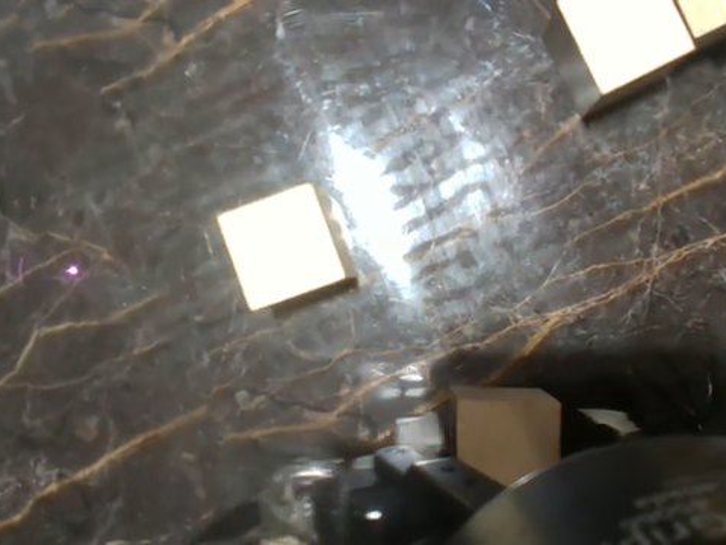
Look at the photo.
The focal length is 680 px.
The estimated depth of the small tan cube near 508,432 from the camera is 7.2 in.
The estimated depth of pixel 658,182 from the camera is 8.7 in.
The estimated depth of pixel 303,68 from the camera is 9.1 in.
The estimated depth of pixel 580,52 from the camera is 7.7 in.
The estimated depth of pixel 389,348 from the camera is 8.9 in.
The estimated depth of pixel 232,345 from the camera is 9.1 in.
